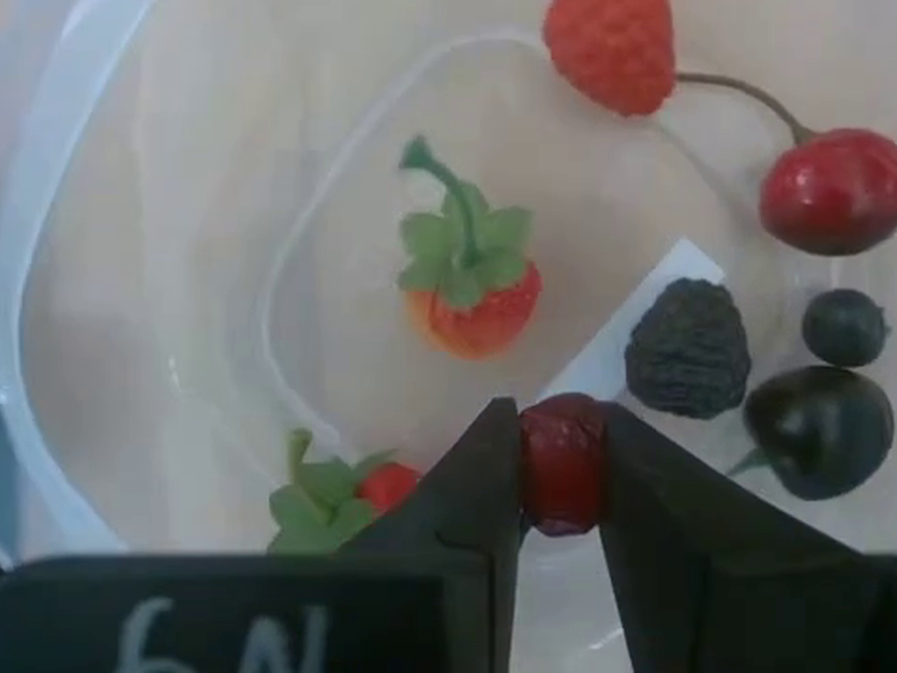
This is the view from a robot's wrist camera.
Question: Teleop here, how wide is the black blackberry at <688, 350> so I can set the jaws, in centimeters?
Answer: 2.4

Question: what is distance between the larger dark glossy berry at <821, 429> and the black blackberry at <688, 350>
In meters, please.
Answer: 0.029

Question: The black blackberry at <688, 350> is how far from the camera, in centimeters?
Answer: 12.1

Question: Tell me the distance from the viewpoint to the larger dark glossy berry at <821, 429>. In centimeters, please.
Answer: 11.6

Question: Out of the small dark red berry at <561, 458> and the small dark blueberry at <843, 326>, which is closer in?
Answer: small dark red berry

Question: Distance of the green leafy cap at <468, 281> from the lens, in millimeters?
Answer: 128

